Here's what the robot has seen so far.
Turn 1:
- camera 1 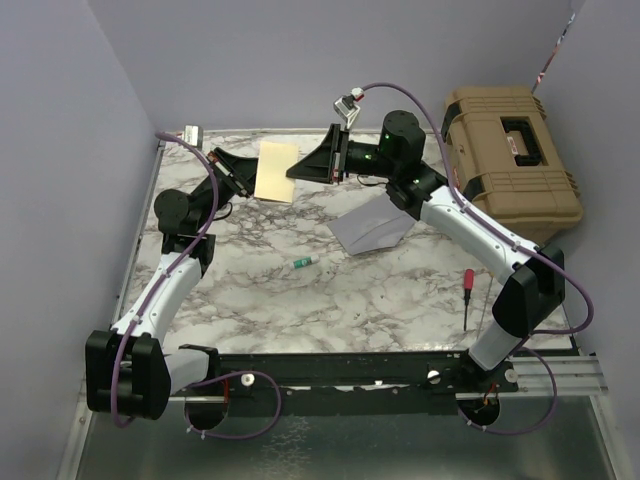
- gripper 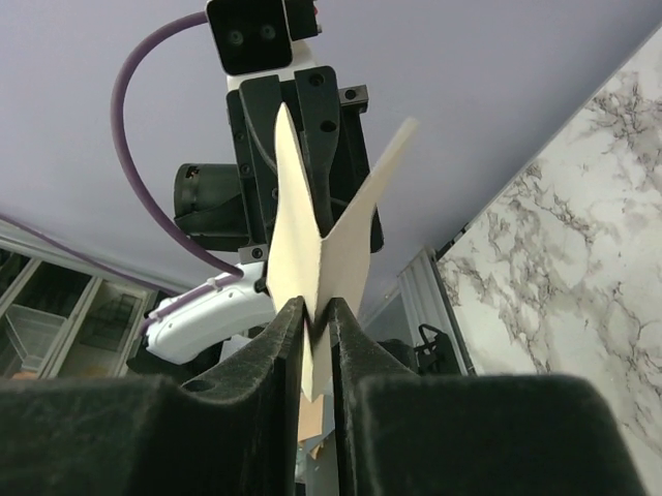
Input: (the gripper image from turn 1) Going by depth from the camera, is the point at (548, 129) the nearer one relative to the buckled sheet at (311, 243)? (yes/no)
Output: no
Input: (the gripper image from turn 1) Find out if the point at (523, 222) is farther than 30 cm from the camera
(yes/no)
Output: yes
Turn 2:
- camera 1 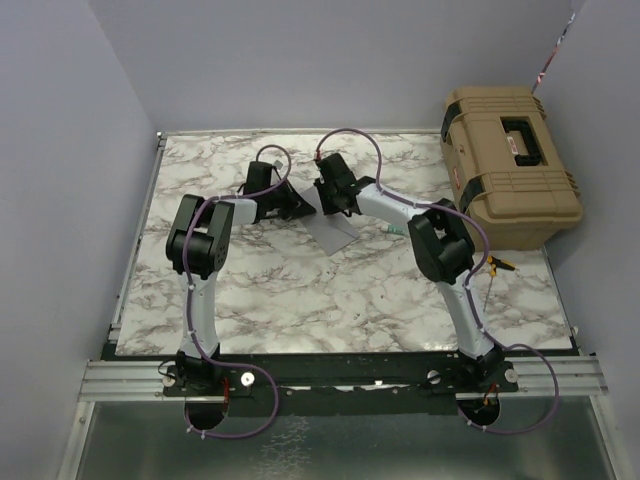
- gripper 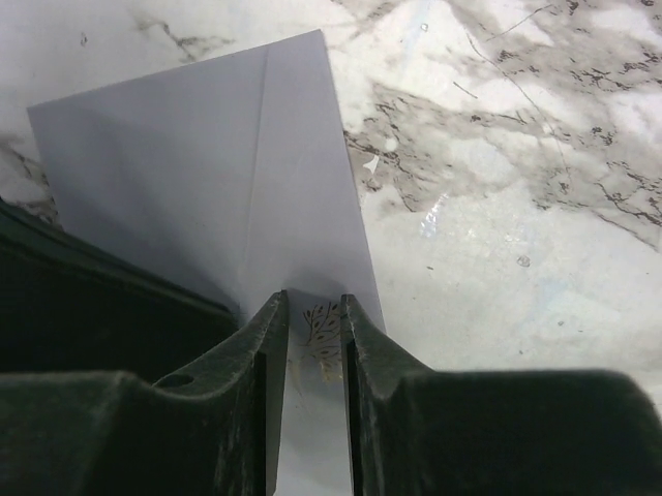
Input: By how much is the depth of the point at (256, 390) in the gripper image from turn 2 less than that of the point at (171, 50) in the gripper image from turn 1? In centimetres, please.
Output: 44.1 cm
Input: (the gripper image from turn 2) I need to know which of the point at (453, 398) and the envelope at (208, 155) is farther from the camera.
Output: the envelope at (208, 155)
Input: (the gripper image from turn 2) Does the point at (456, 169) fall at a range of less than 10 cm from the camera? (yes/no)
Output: no
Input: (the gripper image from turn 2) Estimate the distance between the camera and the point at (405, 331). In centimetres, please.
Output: roughly 15.5 cm
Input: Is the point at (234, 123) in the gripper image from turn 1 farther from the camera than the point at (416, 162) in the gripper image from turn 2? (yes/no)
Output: yes
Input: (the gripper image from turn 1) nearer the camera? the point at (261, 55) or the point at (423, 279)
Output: the point at (261, 55)
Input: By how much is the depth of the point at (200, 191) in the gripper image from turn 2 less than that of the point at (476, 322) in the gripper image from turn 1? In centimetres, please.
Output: 45.3 cm
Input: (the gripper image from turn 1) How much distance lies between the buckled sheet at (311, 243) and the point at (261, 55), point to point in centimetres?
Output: roughly 14.9 cm
